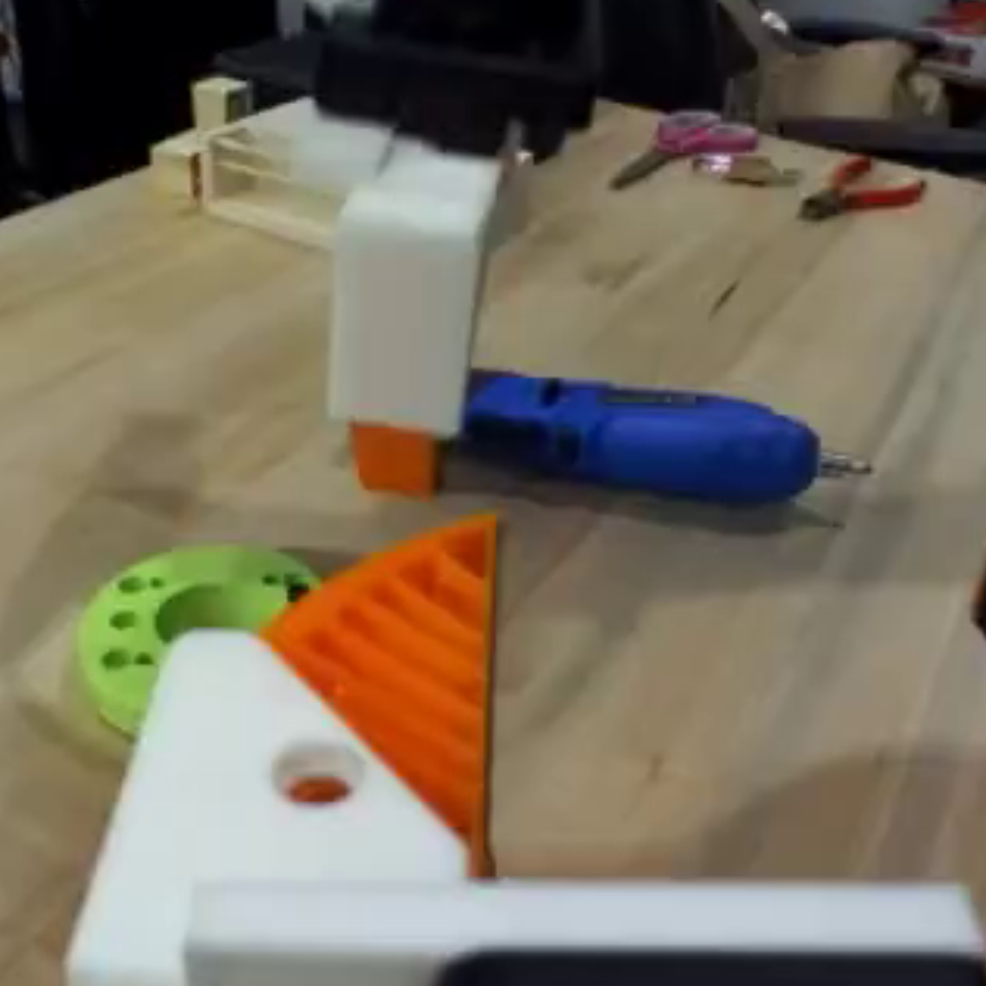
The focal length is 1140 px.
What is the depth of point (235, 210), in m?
0.74
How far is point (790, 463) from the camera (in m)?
0.47
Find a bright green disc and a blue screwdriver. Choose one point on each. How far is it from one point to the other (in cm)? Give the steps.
Bright green disc: pixel (198, 588), depth ~ 40.5 cm
Blue screwdriver: pixel (675, 444), depth ~ 47.7 cm
Gap in the image plane ~ 19.1 cm
Depth gap = 47.7 - 40.5 = 7.2 cm
Total distance = sqrt(gap in the image plane**2 + depth gap**2) = sqrt(19.1**2 + 7.2**2) = 20.4 cm
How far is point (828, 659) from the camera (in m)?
0.42
